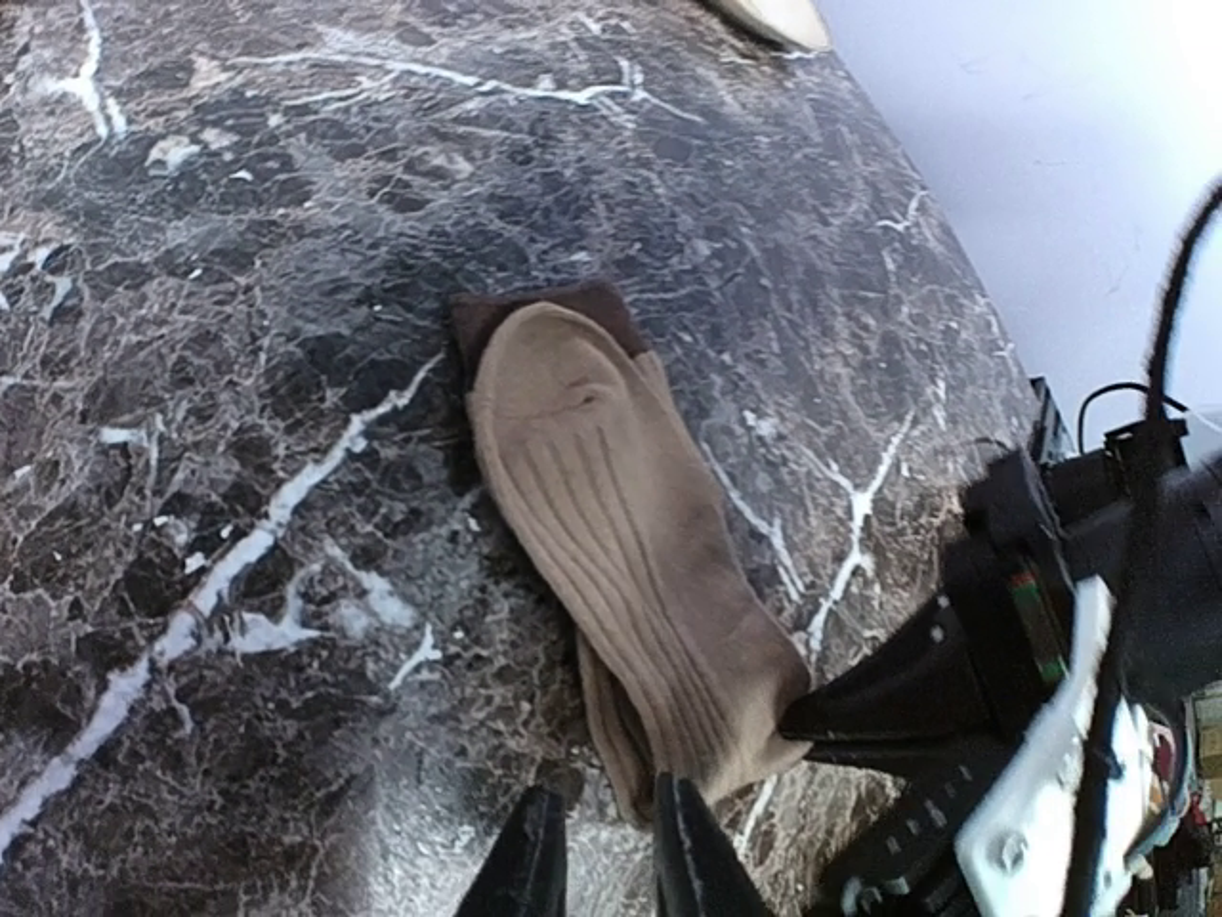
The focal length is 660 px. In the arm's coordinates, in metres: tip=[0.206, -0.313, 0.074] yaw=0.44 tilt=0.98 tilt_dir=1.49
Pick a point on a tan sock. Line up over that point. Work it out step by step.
Tan sock: at (600, 482)
Spot straight below the gripper: (440, 770)
Gap right in the picture ≈ 0.040 m
Gap up in the picture ≈ 0.077 m
Picture right, in the arm's axes = (cos(yaw), sin(yaw)) = (cos(0.44), sin(0.44)) = (0.905, 0.426)
Picture up, in the arm's axes = (-sin(yaw), cos(yaw)) = (-0.426, 0.905)
Move = gap right × picture right + gap up × picture up = 0.040 × (0.905, 0.426) + 0.077 × (-0.426, 0.905) = (0.003, 0.087) m
New position = tip + move = (0.206, -0.313) + (0.003, 0.087) = (0.209, -0.226) m
Length of the move = √(0.003² + 0.087²) = 0.087 m
Lined up to begin with (within 0.02 m)? 0.087 ≥ 0.02, so no
